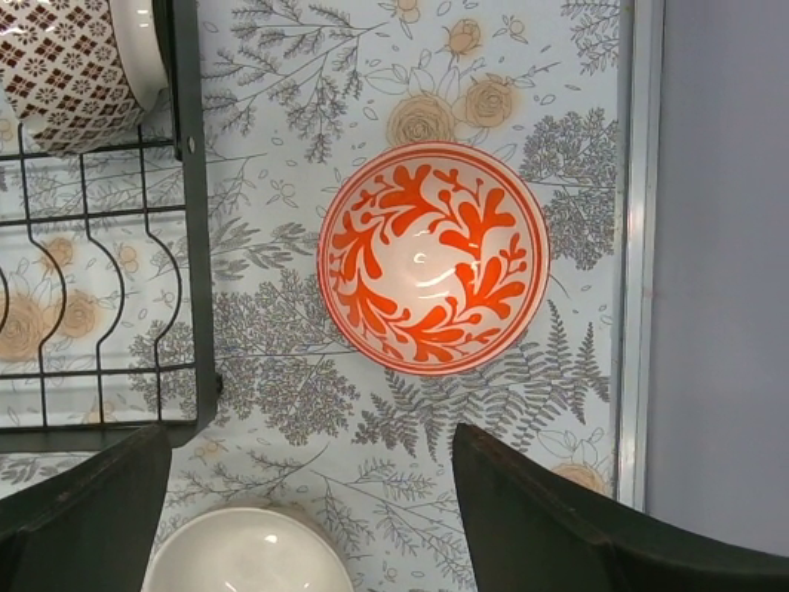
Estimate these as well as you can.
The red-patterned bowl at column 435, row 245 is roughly 4 inches across.
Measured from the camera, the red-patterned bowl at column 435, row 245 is 13 inches away.
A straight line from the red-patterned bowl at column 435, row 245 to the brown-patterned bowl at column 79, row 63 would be 8 inches long.
